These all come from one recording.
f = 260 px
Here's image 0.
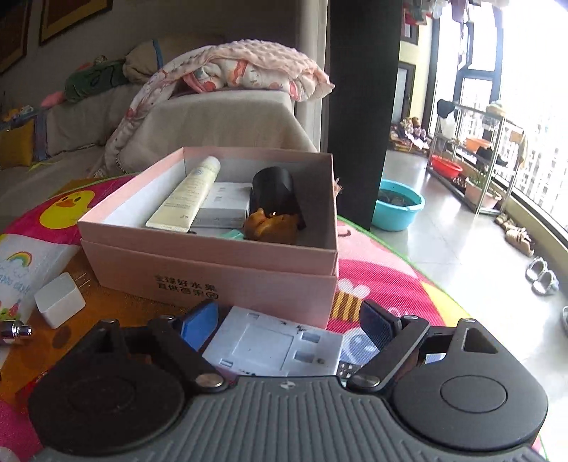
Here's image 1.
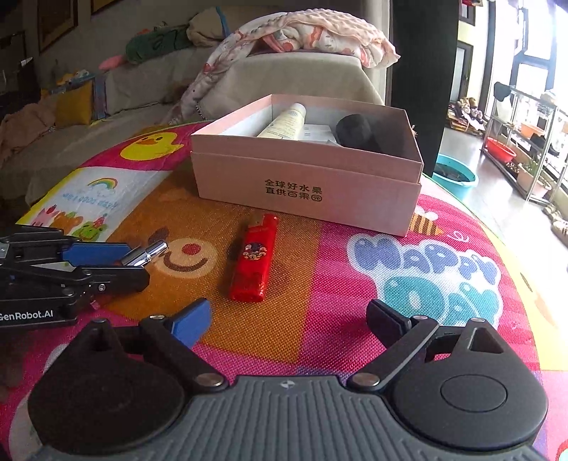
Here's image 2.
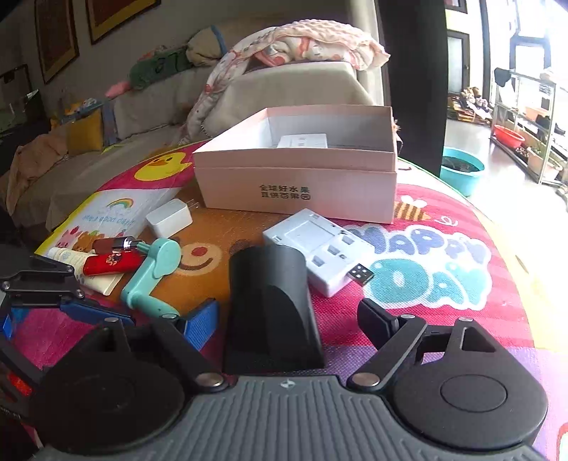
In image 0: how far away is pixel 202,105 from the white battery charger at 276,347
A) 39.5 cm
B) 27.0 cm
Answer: A
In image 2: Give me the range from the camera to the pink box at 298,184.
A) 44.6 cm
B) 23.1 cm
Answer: B
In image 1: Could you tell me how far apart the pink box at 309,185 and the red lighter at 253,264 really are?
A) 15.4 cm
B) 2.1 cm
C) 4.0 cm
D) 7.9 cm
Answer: D
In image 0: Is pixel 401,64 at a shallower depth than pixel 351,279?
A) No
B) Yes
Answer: A
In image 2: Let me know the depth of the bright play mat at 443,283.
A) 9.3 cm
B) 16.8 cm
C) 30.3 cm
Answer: B
